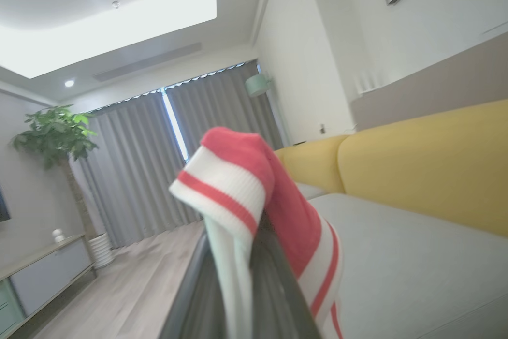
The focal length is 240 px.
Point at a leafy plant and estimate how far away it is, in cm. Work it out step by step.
Location: (54, 139)
Edges: (46, 108), (61, 161)
Apparent span = sqrt((61 - 46)^2 + (161 - 108)^2) = 55 px
Physical span: about 60.8 cm
Distance from the camera = focal length * physical span / apparent span = 240 * 60.8 / 55 = 265.3 cm
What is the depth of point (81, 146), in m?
2.69
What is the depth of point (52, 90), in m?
3.04
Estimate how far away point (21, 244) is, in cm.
205.3
